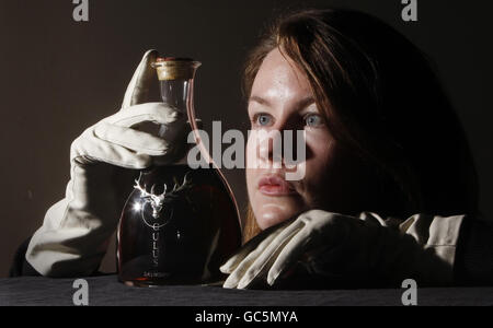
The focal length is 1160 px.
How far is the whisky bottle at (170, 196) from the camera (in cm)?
139.5
